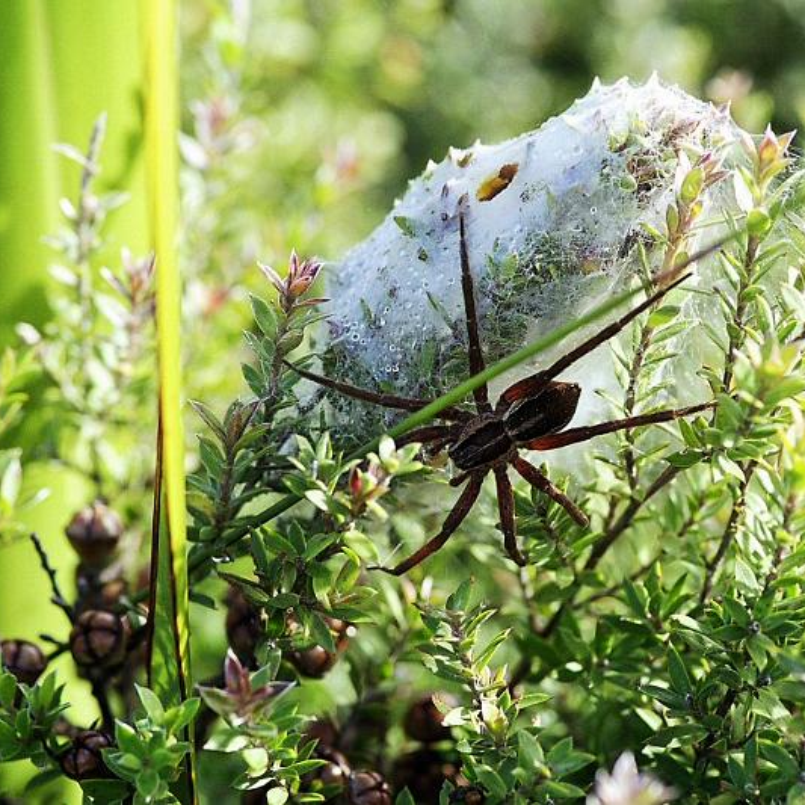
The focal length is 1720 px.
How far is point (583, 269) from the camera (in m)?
0.211
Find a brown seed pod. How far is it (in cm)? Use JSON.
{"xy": [243, 626], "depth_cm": 21.9}
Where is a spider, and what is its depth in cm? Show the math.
Pixel: (509, 422)
Edges: (382, 570), (709, 249)
Span in the image = √((709 - 382)² + (570 - 249)²) = 458 px
Actual span ≈ 5.7 cm
Distance from the camera = focal length · actual span / span in the image = 1720 · 5.7 / 458 = 21.4 cm
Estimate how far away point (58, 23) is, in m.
0.240
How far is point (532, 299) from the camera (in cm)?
21.2
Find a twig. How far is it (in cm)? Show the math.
Pixel: (52, 577)
Edges: (30, 532), (71, 621)
Span in the image = √((71 - 30)² + (621 - 532)²) = 98 px
Actual span ≈ 1.3 cm
Distance from the camera = focal length · actual span / span in the image = 1720 · 1.3 / 98 = 22.8 cm
